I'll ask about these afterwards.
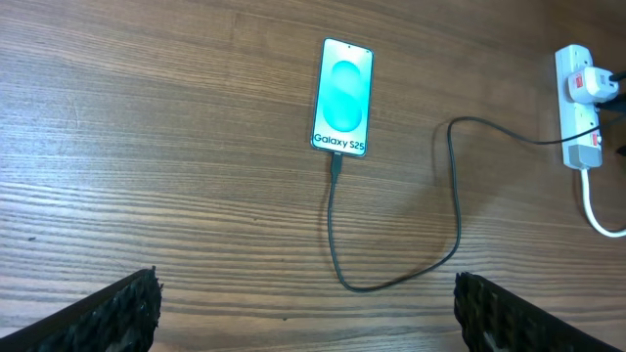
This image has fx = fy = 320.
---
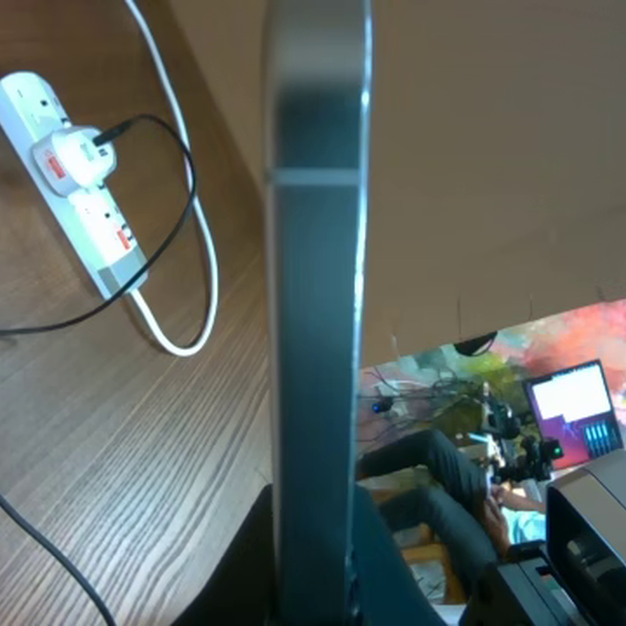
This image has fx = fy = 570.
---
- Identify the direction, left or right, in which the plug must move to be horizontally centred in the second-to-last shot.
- Left
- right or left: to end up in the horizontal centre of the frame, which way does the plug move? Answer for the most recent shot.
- Right
